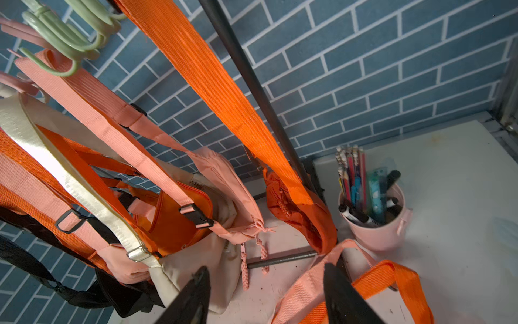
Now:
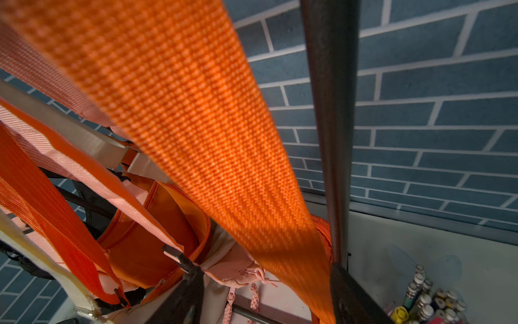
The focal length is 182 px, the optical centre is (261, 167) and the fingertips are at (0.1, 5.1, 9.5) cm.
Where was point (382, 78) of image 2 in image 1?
[286, 53]
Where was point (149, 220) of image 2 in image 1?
[167, 175]
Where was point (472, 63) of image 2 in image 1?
[322, 28]
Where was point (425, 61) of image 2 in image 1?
[301, 35]
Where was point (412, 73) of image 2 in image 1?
[299, 44]
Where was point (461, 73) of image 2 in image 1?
[321, 35]
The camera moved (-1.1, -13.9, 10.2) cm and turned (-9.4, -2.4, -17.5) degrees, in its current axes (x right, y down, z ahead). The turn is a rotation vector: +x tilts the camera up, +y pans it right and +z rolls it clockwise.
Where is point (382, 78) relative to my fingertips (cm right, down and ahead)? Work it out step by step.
Same point in image 1: (286, 53)
Lens distortion: small, but non-square pixels can throw off triangulation
Depth by eye ≈ 21.6 cm
Right of the camera ≈ 14.4 cm
Down from the camera ≈ -10.0 cm
Offset = (right, down, depth) − fingertips = (14.4, -10.0, 21.6) − (0.1, 5.1, 9.5) = (14.3, -15.1, 12.1) cm
Between the fingers? no
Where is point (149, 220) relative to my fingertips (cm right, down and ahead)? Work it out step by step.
Same point in image 1: (167, 175)
Lens distortion: small
With the camera's turn undone = (167, 175) rotated by (9.4, 2.4, 17.5) degrees = (181, 118)
Shift in y = 118 − 220 = -102 px
Pixels from centre = 118 − 167 = -49 px
Depth = (focal length × move down − pixels from centre × move ahead) ÷ shift = (182 × (-13.9) − (-49) × 10.2) ÷ (-102) = (-2529.8 − (-499.8)) ÷ (-102) = -2030 ÷ (-102) = 19.9 cm
Right of the camera ≈ -12.3 cm
Down from the camera ≈ 5.3 cm
Offset = (right, down, depth) − fingertips = (-12.3, 5.3, 19.9) − (0.1, 5.1, 9.5) = (-12.4, 0.2, 10.4) cm
Between the fingers? no
